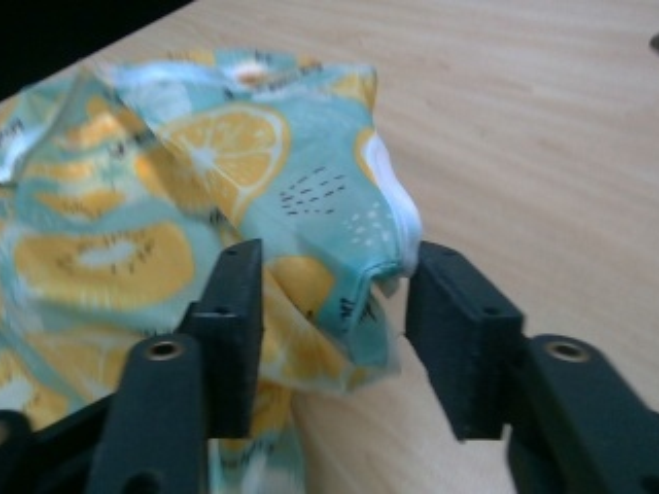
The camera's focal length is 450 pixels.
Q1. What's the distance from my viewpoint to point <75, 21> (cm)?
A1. approx. 74.9 centimetres

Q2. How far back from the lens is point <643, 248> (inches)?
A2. approx. 9.3 inches

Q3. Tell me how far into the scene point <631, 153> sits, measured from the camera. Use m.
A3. approx. 0.281 metres

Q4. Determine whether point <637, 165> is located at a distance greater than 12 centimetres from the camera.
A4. yes

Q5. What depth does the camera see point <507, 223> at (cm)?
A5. approx. 25.9 centimetres

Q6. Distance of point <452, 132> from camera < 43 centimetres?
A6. yes

